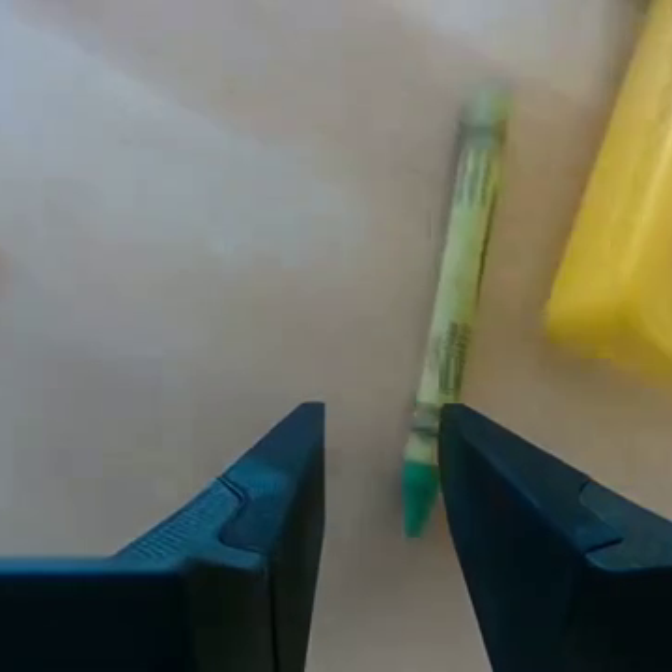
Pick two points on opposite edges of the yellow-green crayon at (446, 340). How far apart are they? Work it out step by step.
Actual span: about 9.8 cm
Opposite edges: (413, 537), (488, 92)
Apparent span = sqrt((488 - 413)^2 + (537 - 92)^2) = 451 px
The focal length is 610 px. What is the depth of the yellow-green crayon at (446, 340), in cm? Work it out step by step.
Depth = focal length * actual span / apparent span = 610 * 9.8 / 451 = 13.3 cm
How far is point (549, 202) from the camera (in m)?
0.134
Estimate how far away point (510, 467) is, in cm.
8.0
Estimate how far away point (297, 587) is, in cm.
7.3
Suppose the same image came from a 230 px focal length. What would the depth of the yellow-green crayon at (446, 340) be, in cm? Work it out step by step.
Depth = focal length * actual span / apparent span = 230 * 9.8 / 451 = 5.0 cm
